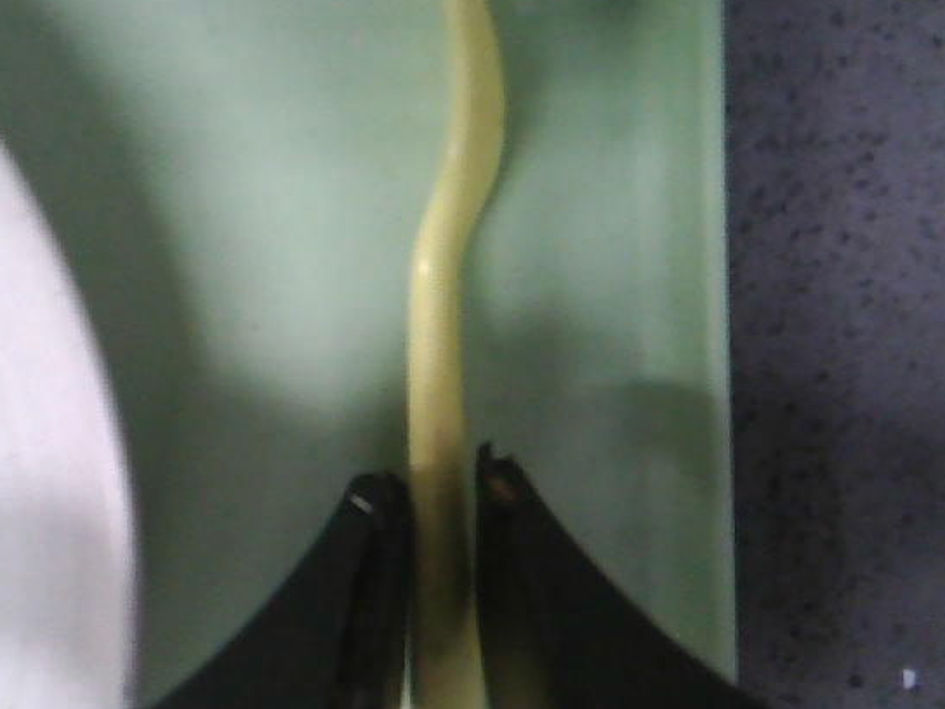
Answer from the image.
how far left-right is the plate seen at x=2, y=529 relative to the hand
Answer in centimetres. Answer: left: 6.2
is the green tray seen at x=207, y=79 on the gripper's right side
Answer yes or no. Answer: no
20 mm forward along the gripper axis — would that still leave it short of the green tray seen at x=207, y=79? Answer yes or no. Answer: yes
